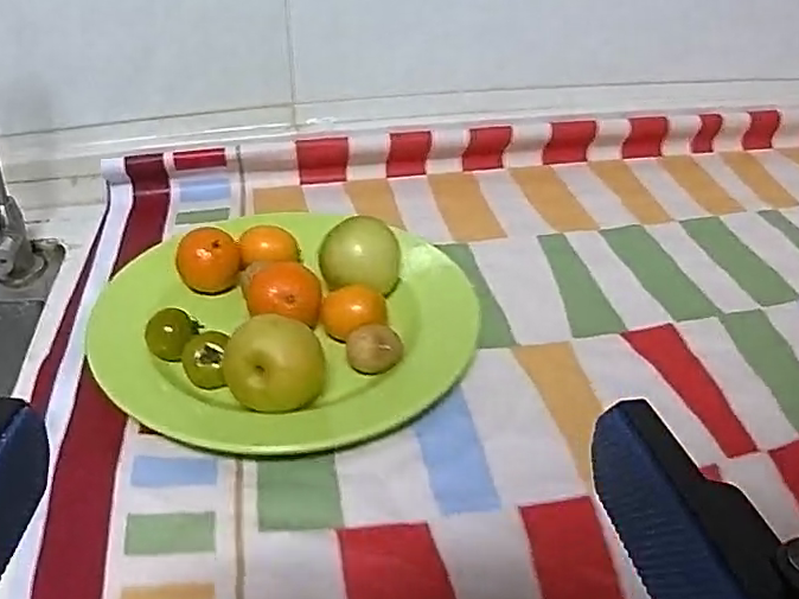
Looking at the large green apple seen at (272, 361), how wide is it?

The large green apple seen at (272, 361) measures 4.8 cm across.

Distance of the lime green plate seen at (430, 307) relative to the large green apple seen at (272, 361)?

Measured in 3D, the distance from the large green apple seen at (272, 361) to the lime green plate seen at (430, 307) is 11.7 cm.

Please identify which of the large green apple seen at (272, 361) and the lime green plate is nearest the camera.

Of the large green apple seen at (272, 361) and the lime green plate, the camera is closer to the large green apple.

